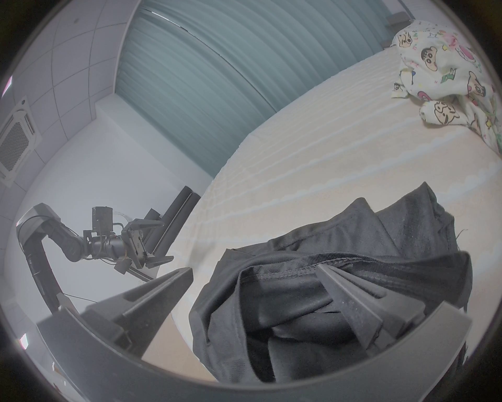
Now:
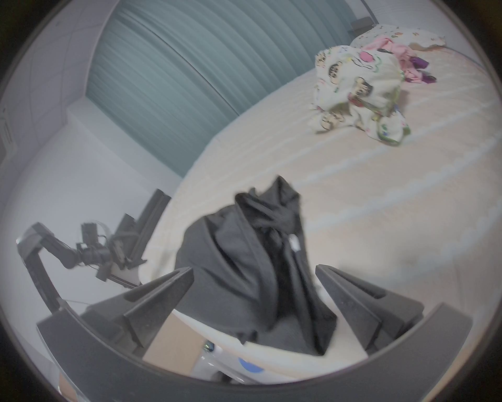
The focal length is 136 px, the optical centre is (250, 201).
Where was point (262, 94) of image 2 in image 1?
[303, 92]
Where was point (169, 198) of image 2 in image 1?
[197, 197]
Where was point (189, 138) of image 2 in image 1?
[222, 137]
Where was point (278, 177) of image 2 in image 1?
[425, 186]
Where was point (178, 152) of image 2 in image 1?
[210, 151]
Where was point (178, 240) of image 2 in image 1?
[208, 258]
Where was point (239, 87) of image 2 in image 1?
[277, 83]
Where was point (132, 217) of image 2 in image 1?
[158, 212]
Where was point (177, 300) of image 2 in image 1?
on the gripper
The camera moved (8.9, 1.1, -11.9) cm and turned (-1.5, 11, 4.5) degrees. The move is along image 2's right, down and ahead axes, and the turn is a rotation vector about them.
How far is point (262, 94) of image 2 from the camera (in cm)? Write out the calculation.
Same point in image 1: (303, 92)
Lens distortion: too large to triangulate
Depth: about 119.3 cm
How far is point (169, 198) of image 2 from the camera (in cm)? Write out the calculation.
Same point in image 1: (197, 197)
Lens distortion: too large to triangulate
Depth: about 211.1 cm
